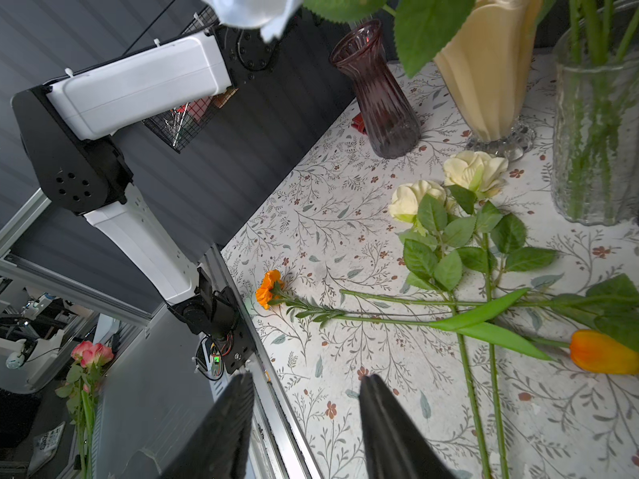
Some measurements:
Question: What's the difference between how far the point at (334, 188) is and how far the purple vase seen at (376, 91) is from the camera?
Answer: 0.162 m, approximately.

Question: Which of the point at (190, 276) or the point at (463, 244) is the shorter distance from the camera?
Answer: The point at (463, 244) is nearer.

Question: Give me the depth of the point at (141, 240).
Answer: 0.379 m from the camera.

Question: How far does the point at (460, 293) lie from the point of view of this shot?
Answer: 0.364 m from the camera.

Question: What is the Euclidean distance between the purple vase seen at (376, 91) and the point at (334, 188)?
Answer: It comes to 0.215 m.

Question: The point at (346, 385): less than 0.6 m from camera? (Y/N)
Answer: Y

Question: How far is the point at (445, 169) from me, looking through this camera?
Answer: The point at (445, 169) sits about 0.412 m away.

